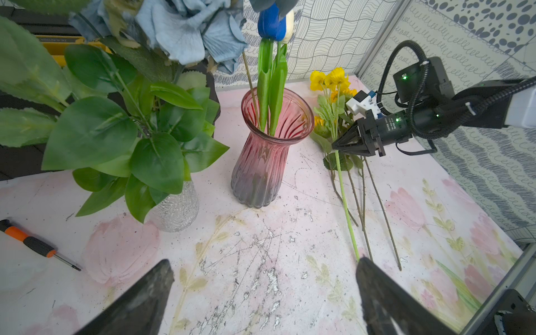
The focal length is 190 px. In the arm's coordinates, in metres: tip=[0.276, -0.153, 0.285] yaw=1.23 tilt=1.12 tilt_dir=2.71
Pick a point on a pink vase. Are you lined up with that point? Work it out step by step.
Pink vase: pixel (259, 168)
Going straight down, the gripper lands at: (232, 299)
Offset right in the image ≈ 0.019 m
Offset up in the image ≈ 0.159 m
Image right, in the arm's axes = (cos(yaw), sin(yaw)) = (cos(1.23), sin(1.23)) = (0.334, 0.942)
Image up, in the arm's axes = (-sin(yaw), cos(yaw)) = (-0.942, 0.334)
Move = offset right × image right + offset up × image up = 0.019 × (0.334, 0.942) + 0.159 × (-0.942, 0.334) = (-0.143, 0.071) m
Target = tip + move = (0.276, -0.153) + (-0.143, 0.071) = (0.133, -0.082) m
Distance to move = √((-0.143)² + 0.071²) = 0.160 m
Lined up (within 0.02 m)? 0.160 ≥ 0.02, so no
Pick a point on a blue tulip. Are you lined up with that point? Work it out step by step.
Blue tulip: pixel (272, 28)
Going straight down, the gripper lands at: (232, 299)
Offset right in the image ≈ 0.004 m
Offset up in the image ≈ 0.215 m
Image right, in the arm's axes = (cos(yaw), sin(yaw)) = (cos(1.23), sin(1.23)) = (0.334, 0.942)
Image up, in the arm's axes = (-sin(yaw), cos(yaw)) = (-0.942, 0.334)
Move = offset right × image right + offset up × image up = 0.004 × (0.334, 0.942) + 0.215 × (-0.942, 0.334) = (-0.201, 0.076) m
Target = tip + move = (0.276, -0.153) + (-0.201, 0.076) = (0.075, -0.077) m
Distance to move = √((-0.201)² + 0.076²) = 0.215 m
Lined up (within 0.02 m)? 0.215 ≥ 0.02, so no
